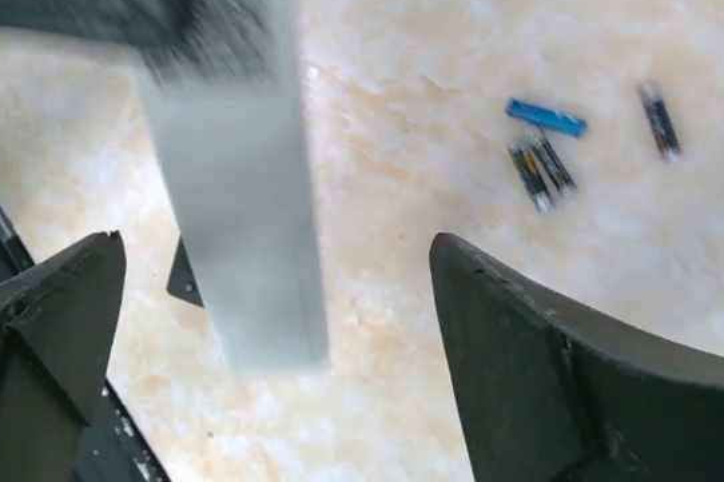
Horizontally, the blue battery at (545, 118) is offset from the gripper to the right.
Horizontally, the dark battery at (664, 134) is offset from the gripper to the right.
